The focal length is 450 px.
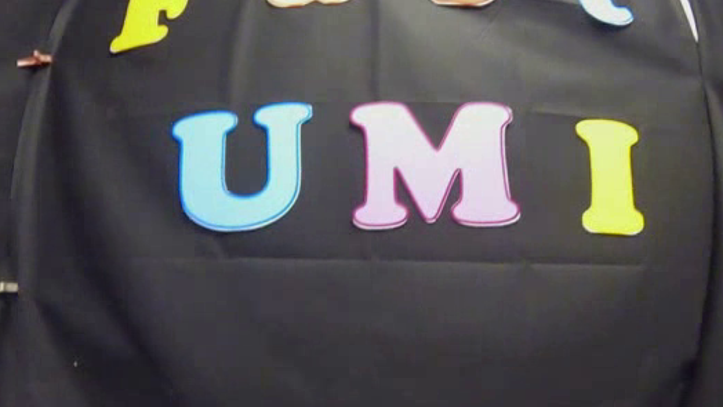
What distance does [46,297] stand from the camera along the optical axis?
93.9 cm

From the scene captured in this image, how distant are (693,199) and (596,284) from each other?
37.1 centimetres

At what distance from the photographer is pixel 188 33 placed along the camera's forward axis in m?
1.056

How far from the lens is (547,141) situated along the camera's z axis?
92.3 centimetres

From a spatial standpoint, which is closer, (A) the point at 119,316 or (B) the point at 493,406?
(B) the point at 493,406

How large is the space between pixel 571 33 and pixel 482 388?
99.3cm

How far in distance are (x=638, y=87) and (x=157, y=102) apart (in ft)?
3.829

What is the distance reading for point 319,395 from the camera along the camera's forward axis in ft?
2.794

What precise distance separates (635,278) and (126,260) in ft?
3.746

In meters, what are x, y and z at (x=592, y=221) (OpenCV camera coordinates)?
(0.491, 0.026, 0.880)

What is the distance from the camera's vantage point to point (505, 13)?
100.1 cm

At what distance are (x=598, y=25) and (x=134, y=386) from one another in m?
1.550

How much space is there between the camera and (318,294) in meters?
0.886

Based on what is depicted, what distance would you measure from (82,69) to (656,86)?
1.530 metres

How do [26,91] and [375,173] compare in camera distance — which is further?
[26,91]

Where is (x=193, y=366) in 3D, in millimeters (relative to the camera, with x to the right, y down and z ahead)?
(-374, 391, 878)

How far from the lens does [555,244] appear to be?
2.865 feet

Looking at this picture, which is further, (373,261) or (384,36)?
(384,36)

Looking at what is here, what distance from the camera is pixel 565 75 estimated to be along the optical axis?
95.7 cm

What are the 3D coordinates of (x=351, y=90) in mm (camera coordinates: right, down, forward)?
(-24, -290, 978)

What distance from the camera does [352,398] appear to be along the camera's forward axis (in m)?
0.846
